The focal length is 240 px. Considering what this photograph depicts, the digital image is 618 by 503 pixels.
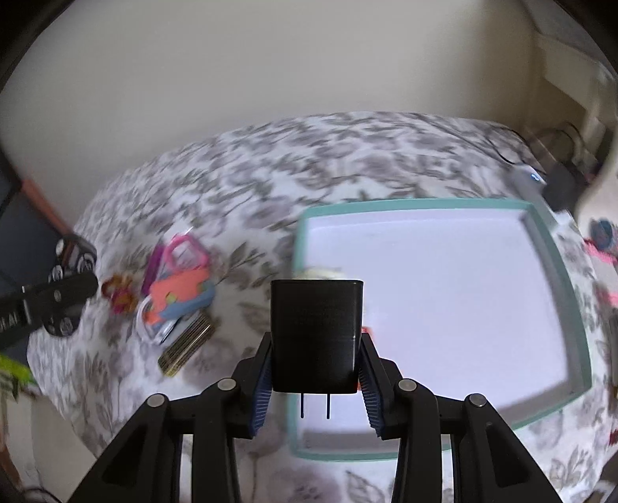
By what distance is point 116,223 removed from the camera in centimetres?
41.9

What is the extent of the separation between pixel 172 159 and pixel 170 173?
0.084 m

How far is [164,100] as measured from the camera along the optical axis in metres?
0.457

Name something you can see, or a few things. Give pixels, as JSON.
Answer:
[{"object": "teal-rimmed tray", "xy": [559, 266]}]

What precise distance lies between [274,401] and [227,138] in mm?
513

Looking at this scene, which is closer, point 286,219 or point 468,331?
point 468,331

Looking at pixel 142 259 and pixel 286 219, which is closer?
pixel 286 219

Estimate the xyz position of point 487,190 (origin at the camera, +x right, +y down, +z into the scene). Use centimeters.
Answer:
(24.3, -9.0, 26.1)

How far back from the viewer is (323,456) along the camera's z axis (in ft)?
0.415

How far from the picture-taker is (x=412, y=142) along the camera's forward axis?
1.130 feet

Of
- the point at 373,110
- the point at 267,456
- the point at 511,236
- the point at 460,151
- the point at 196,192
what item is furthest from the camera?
the point at 373,110

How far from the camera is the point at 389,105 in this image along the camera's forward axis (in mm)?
432

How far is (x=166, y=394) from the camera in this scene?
0.632 ft

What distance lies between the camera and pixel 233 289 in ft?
0.825

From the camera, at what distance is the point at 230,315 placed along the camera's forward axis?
0.235m

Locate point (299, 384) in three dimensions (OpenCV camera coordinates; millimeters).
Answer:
(-4, 56, 92)

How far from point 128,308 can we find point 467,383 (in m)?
0.396

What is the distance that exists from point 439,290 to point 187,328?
25.2 cm
